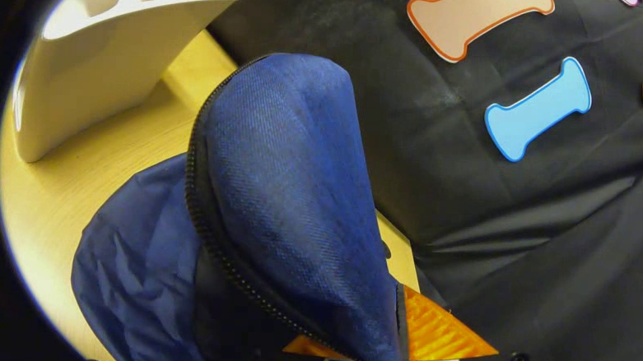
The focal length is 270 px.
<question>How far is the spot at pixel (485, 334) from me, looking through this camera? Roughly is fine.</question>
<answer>0.56 m.</answer>
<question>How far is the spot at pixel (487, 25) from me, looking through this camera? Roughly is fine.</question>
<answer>0.31 m.</answer>
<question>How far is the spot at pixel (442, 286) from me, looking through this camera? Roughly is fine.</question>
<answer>0.69 m.</answer>
